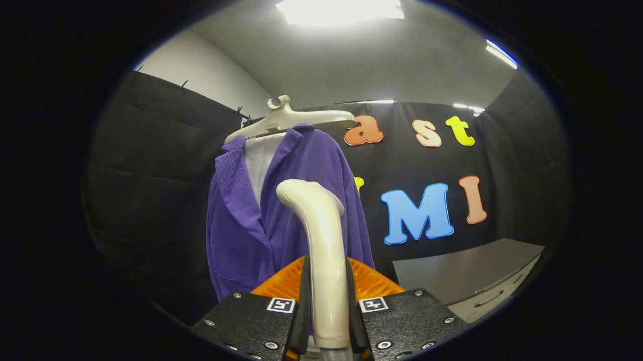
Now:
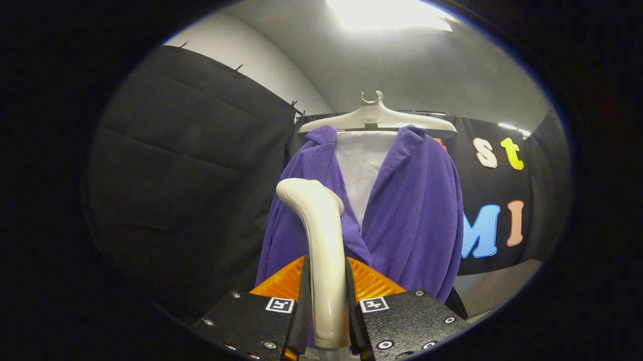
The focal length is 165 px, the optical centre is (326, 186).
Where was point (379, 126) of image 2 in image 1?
[279, 129]
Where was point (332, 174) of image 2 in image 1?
[242, 176]
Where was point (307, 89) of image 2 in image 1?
[253, 93]
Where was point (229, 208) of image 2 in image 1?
[190, 217]
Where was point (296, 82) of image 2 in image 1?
[244, 86]
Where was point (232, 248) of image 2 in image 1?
[201, 253]
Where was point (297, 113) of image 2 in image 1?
[243, 118]
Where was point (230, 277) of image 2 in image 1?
[206, 280]
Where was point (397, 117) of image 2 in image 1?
[298, 117]
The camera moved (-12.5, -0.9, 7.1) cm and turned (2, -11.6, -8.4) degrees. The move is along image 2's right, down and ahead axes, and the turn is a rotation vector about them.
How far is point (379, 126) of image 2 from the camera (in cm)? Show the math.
Match in image 1: (279, 129)
Lens distortion: too large to triangulate
Depth ≈ 31.0 cm
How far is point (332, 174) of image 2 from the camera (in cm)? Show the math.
Match in image 1: (242, 176)
Lens distortion: too large to triangulate
Depth ≈ 27.1 cm
